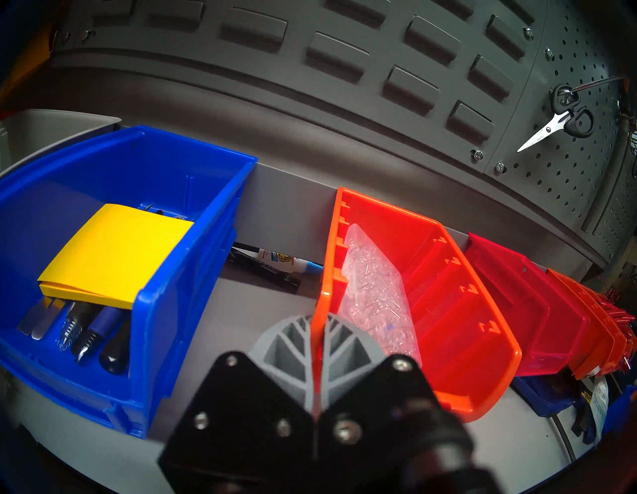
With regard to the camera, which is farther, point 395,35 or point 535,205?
point 535,205

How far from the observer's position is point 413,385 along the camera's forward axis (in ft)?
0.209

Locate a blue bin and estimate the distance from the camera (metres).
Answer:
(103, 241), 0.124 metres

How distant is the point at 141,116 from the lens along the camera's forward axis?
0.950 ft

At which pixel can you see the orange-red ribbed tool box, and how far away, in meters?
(430, 310), 0.176 meters

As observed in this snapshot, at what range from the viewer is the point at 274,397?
6.2 cm

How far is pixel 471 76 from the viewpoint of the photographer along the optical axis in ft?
0.648

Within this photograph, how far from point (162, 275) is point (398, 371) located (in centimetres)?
7.6

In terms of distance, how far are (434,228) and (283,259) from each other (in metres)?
0.203

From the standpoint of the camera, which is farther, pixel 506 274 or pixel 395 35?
pixel 506 274

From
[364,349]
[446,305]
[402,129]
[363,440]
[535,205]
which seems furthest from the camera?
[535,205]

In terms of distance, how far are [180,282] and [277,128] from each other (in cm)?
28.8

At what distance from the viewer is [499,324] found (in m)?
0.119

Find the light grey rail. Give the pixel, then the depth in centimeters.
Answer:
(292, 192), 21.4 centimeters

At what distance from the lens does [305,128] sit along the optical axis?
1.055ft

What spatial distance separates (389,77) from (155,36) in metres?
0.210

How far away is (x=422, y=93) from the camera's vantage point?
20.1 cm

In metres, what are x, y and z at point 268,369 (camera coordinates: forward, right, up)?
(0.074, -0.016, -0.038)

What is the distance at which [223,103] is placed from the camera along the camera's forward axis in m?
0.294

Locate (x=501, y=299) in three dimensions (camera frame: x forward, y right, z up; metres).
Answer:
(0.202, 0.167, -0.047)
